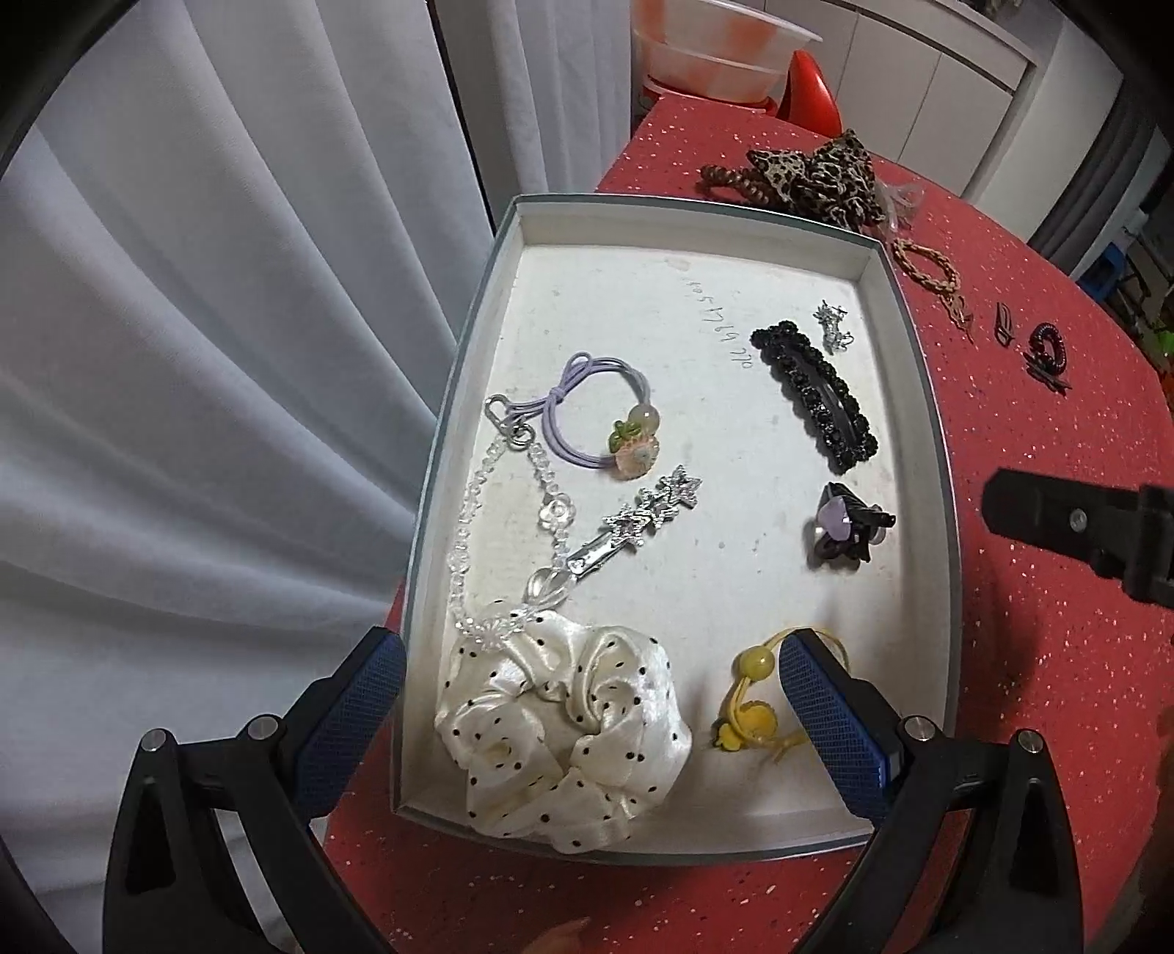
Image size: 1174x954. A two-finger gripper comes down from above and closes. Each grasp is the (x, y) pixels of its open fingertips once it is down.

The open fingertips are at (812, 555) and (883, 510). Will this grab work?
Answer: Yes

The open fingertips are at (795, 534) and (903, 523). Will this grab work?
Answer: Yes

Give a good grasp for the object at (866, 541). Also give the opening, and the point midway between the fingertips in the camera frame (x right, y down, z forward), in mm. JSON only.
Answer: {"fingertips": [[805, 553], [879, 500]], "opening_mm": 46, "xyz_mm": [105, 12, 167]}

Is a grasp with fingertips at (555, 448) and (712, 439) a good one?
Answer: Yes

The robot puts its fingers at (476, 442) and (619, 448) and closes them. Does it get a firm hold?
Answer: No

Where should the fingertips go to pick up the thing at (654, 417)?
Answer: [[584, 440], [684, 442]]

